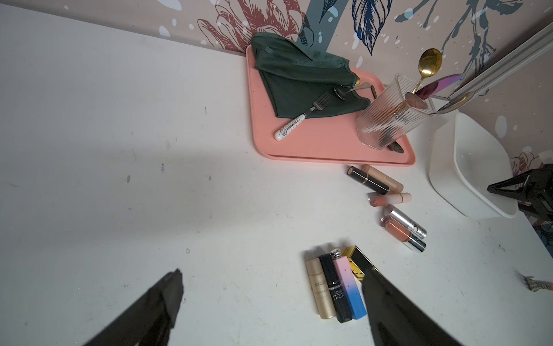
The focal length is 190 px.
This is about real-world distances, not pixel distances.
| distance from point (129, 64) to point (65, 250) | 26.8 cm. |
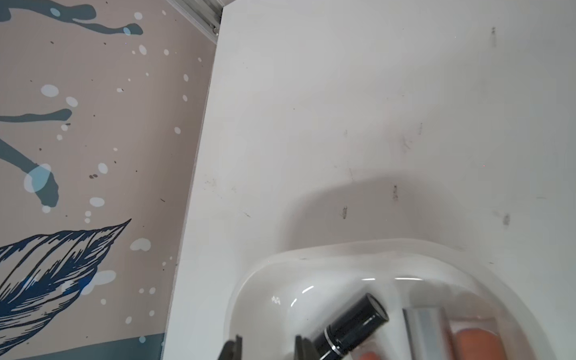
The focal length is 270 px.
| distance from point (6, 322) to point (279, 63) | 36.7 cm. |
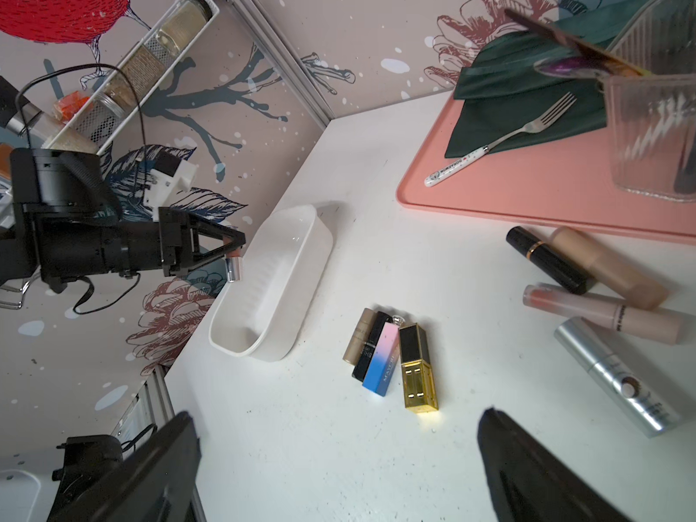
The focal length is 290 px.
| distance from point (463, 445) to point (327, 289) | 25.8 cm. |
